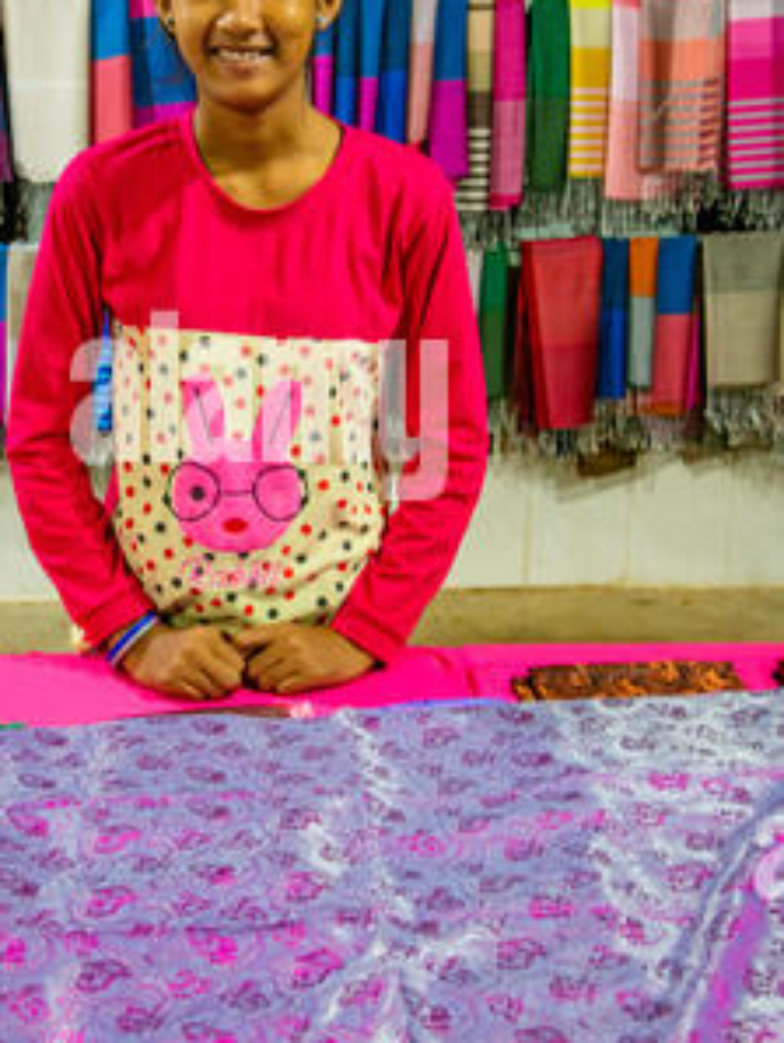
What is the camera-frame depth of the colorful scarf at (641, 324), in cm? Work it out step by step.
Edge pixels: (644, 236), (639, 393)
True size parallel to the image plane ≈ 38.3 cm
Apparent size = √((644 - 639)² + (393 - 236)²) = 157 px
Focal length ≈ 1390 px
Distance from the camera = focal length · true size / apparent size = 1390 · 38.3 / 157 = 339.1 cm
